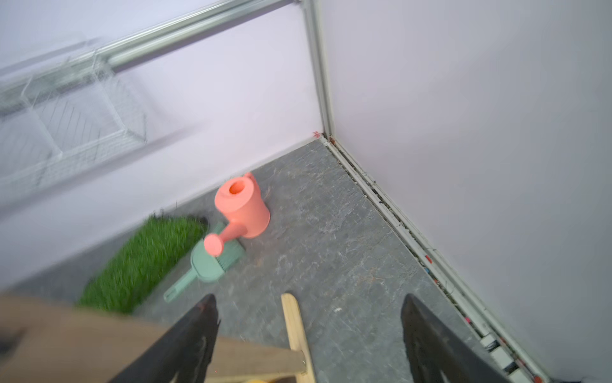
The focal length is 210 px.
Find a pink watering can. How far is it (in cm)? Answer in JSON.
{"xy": [239, 201], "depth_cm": 47.9}
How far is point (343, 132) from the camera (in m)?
0.66
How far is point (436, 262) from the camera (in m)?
0.45
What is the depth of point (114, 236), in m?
0.65
